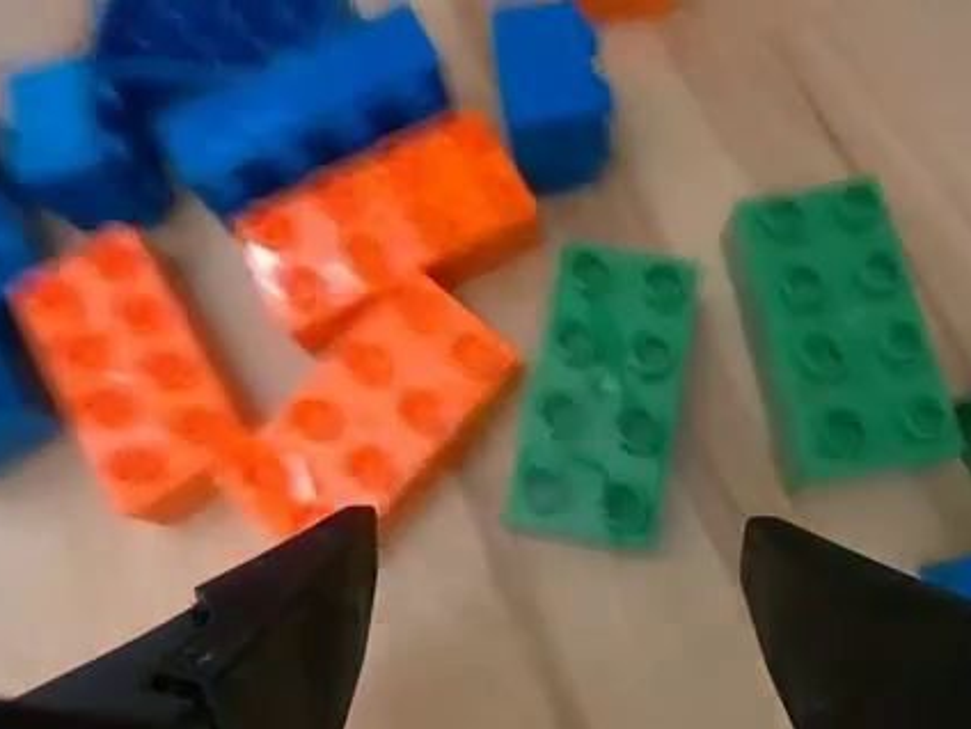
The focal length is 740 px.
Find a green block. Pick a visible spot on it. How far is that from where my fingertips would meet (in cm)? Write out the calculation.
Where the fingertips would meet: at (574, 550), depth ≈ 11.0 cm
Green block: at (608, 374), depth ≈ 15.7 cm
Forward = object depth − fingertip depth = 15.7 − 11.0 = 4.7 cm
Right of the fingertips ≈ 1.1 cm
Down from the fingertips ≈ -2.9 cm
Distance = √(forward² + right² + down²) = √(4.7² + 1.1² + (-2.9)²) = 5.6 cm
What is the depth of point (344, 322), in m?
0.172
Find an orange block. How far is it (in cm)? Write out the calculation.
Pixel: (140, 390)
Opposite edges: (68, 257), (200, 503)
Span in the image = √((200 − 68)² + (503 − 257)²) = 279 px
Real span ≈ 6.8 cm
Depth = focal length × real span ÷ span in the image = 740 × 6.8 ÷ 279 = 18.0 cm
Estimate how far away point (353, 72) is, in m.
0.168
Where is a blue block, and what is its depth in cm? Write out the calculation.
Pixel: (553, 88)
Opposite edges: (502, 104), (607, 85)
Span in the image = √((607 − 502)² + (104 − 85)²) = 107 px
Real span ≈ 2.4 cm
Depth = focal length × real span ÷ span in the image = 740 × 2.4 ÷ 107 = 16.6 cm
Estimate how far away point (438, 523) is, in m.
0.171
